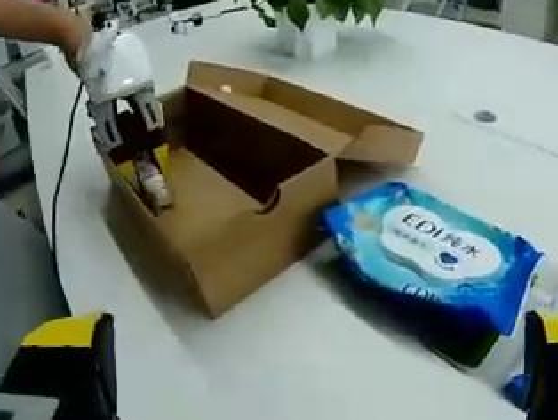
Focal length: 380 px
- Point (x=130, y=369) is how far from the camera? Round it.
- It's 28 centimeters away.
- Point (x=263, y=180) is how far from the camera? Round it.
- It's 43 centimeters away.
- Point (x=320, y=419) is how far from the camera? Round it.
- It's 23 centimeters away.
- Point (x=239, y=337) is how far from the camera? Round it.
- It's 30 centimeters away.
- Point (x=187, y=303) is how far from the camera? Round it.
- It's 33 centimeters away.
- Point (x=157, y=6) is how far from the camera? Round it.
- It's 476 centimeters away.
